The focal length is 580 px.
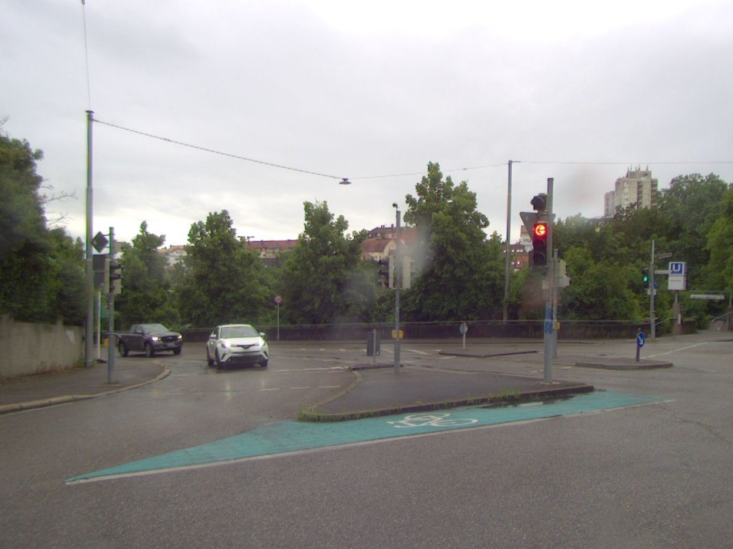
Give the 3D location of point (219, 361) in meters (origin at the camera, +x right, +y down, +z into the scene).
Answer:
(-5.08, 2.89, 19.93)

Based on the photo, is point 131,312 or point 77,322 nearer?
point 77,322

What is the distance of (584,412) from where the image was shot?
8.38 metres

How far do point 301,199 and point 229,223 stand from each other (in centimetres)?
846

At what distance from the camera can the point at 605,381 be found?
11959 millimetres

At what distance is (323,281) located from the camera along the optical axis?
128ft

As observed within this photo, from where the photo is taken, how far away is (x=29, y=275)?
16055 mm

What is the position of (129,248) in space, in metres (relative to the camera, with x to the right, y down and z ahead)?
(-19.82, -2.07, 48.58)

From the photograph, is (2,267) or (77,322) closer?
(2,267)

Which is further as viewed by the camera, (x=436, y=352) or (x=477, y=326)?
(x=477, y=326)

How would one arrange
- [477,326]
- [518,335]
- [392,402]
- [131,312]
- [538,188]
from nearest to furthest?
[392,402] < [538,188] < [518,335] < [477,326] < [131,312]

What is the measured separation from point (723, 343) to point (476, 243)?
15450mm

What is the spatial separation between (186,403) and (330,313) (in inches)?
1191

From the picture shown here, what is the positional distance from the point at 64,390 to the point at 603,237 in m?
78.1

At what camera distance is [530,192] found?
38.2 ft

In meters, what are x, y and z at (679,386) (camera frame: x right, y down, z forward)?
(5.85, 2.02, 10.70)

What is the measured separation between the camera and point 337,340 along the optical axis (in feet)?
109

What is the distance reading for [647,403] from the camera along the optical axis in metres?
9.25

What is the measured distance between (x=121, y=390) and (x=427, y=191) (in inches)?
990

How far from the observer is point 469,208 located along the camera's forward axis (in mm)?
35053

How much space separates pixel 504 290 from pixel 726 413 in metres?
23.5

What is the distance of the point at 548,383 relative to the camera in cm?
1072

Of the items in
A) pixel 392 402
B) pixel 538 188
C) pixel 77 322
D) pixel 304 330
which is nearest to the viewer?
pixel 392 402
